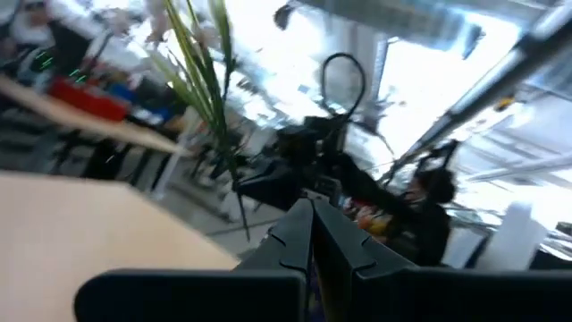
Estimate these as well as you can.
Find the depth of the spot at pixel (500, 161). Reply in plain English.
=> In camera coordinates, the spot at pixel (500, 161) has a depth of 422 centimetres.
How far away does the spot at pixel (500, 95) sit from the point where this was shot? Reply in plain English.
=> The scene depth at the spot at pixel (500, 95) is 194 centimetres.
Along the optical axis, what's the offset from the spot at pixel (46, 101) to the spot at pixel (538, 139)? Reply in plain English.
=> How much farther the spot at pixel (538, 139) is than the spot at pixel (46, 101) from the camera: 120 centimetres.
How far does the camera sit from the spot at pixel (154, 169)? Reply in plain English.
=> The spot at pixel (154, 169) sits 392 centimetres from the camera.
Distance of the spot at pixel (154, 169) relative to the spot at pixel (44, 153)? Reply in plain English.
=> Between the spot at pixel (44, 153) and the spot at pixel (154, 169), the distance is 154 centimetres.
How far does the spot at pixel (44, 153) lie from the point of view of this shot? Reply in plain English.
=> The range from the camera to the spot at pixel (44, 153) is 240 centimetres.
Guess how far the spot at pixel (374, 18) is from the lens. Reply in plain English.
=> Along the camera's viewing axis, the spot at pixel (374, 18) is 250 centimetres out.
What's the length of the vector from the spot at pixel (538, 139) to the spot at pixel (46, 101)? Reply in plain English.
=> The distance separating the spot at pixel (538, 139) and the spot at pixel (46, 101) is roughly 507 centimetres.
